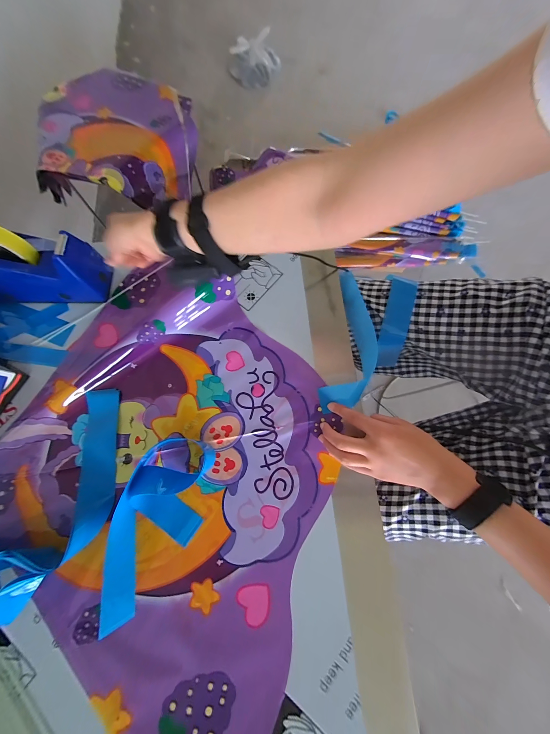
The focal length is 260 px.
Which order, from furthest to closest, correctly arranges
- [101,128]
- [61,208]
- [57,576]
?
[61,208] > [101,128] > [57,576]

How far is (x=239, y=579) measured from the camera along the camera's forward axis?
0.330 meters

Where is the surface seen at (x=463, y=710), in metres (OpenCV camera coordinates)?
(0.518, 0.944, 0.703)

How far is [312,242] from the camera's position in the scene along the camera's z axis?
261 millimetres

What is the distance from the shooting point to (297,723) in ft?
0.977

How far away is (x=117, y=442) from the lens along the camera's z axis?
0.371 m

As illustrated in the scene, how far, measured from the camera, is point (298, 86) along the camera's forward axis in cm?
132.8

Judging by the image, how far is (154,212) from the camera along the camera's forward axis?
292 mm

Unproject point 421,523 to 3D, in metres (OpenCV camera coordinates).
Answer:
(0.205, 0.220, 0.359)

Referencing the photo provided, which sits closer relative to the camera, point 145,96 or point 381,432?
point 381,432

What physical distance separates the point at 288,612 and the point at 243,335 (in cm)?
38.2

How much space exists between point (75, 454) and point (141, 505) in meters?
0.124

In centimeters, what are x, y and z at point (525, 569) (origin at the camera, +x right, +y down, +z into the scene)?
(25.3, 20.4, 25.8)

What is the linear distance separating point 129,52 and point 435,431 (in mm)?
2336

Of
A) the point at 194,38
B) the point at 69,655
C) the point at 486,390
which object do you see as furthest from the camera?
the point at 194,38

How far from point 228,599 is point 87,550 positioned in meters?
0.198

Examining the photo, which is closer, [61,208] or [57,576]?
[57,576]

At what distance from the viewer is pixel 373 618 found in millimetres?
711

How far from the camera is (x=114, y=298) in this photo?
0.427 meters

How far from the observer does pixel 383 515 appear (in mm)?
369

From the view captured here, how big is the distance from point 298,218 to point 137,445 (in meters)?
0.358

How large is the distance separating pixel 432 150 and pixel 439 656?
1.181m
